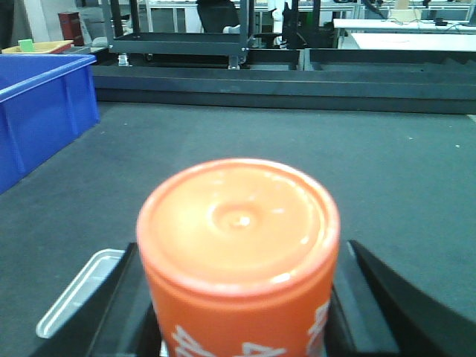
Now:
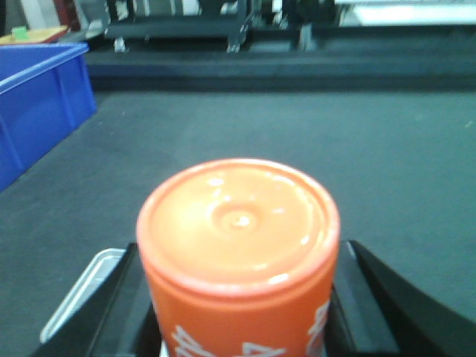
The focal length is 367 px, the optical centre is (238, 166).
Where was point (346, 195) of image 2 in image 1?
[339, 206]
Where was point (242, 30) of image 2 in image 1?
[242, 50]
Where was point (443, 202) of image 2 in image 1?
[433, 216]
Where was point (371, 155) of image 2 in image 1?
[365, 170]
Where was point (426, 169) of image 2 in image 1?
[417, 185]
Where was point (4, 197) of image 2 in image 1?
[5, 198]
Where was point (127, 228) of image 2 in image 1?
[125, 231]
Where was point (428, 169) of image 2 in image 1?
[419, 185]
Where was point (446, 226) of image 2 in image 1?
[435, 238]
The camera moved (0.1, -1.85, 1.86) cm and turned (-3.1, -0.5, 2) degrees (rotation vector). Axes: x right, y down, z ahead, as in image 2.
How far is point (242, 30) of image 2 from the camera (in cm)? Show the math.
Match in image 1: (242, 50)
Lens distortion: small
Corrected for the turn = (242, 50) rotated by (3.1, 0.5, -2) degrees = (241, 28)
Parallax in y = 28 − 30 = -2 px, too small to triangulate
Estimated depth ≈ 162.1 cm
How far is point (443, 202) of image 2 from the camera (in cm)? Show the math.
Match in image 1: (433, 216)
Lens distortion: small
Corrected for the turn = (433, 216) rotated by (3.1, 0.5, -2) degrees = (437, 189)
Parallax in y = 189 − 202 = -13 px
Pixels from centre = 189 − 166 = 23 px
Depth = (focal length × move down − pixels from centre × move ahead) ÷ parallax = (367 × (-1.85) − 23 × 1.86) ÷ (-13) = (-678.95 − 42.78) ÷ (-13) = -721.73 ÷ (-13) = 55.5 cm
